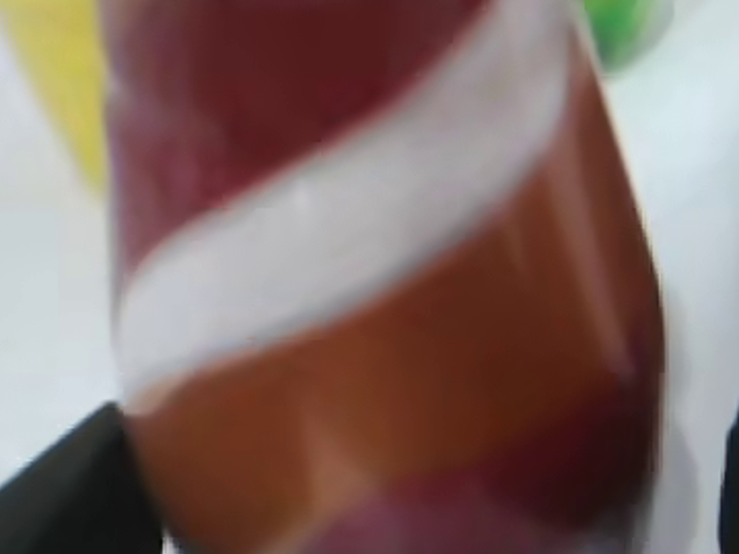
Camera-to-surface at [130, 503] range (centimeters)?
approximately 11.3 cm

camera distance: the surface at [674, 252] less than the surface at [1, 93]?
yes

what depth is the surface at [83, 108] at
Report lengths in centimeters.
approximately 20.6 cm

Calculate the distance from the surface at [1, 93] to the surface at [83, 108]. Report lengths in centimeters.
approximately 7.2 cm

